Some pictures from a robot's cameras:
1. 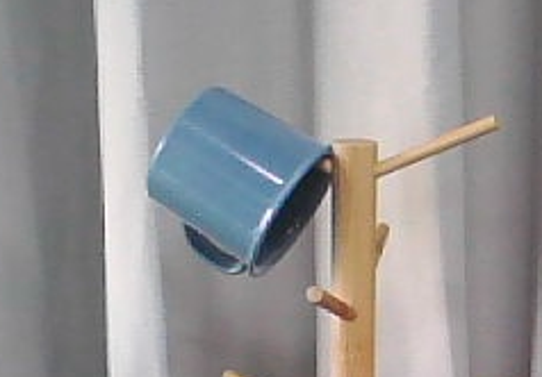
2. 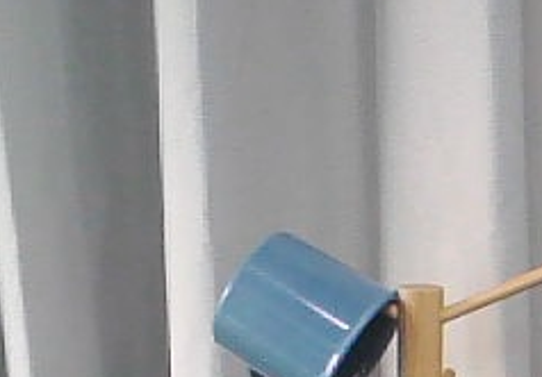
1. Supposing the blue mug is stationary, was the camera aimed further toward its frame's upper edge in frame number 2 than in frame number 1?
yes
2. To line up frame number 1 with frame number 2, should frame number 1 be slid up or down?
down
